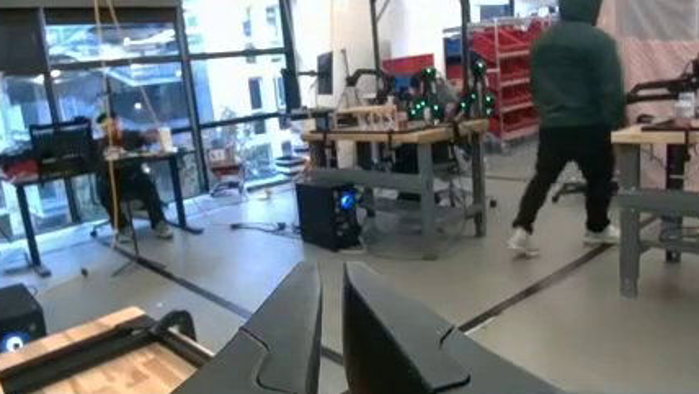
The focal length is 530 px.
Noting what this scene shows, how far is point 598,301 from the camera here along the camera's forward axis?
2676mm

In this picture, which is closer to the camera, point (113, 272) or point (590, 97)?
point (590, 97)

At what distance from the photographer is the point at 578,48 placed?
2.88 meters

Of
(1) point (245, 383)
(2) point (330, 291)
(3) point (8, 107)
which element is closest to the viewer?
(1) point (245, 383)

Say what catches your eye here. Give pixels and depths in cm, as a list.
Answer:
- person (572, 115): 296.2 cm

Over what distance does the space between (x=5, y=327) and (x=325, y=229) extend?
227.6 centimetres

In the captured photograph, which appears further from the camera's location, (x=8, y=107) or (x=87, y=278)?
(x=8, y=107)

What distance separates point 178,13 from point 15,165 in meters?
1.92

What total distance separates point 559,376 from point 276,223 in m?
2.56

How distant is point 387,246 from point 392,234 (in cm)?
21.3

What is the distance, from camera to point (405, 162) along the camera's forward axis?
3.58 meters

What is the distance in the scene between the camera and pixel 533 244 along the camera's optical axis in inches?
135.70

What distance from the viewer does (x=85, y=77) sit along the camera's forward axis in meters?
4.11

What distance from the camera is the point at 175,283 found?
3165 millimetres

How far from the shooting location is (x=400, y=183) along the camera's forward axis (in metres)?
3.34

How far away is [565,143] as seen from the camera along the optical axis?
3.03 meters

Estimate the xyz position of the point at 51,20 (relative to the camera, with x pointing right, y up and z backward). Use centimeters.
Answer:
(-234.8, 139.3, -393.8)

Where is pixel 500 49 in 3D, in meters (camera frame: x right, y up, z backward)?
(1.320, 1.299, -4.888)
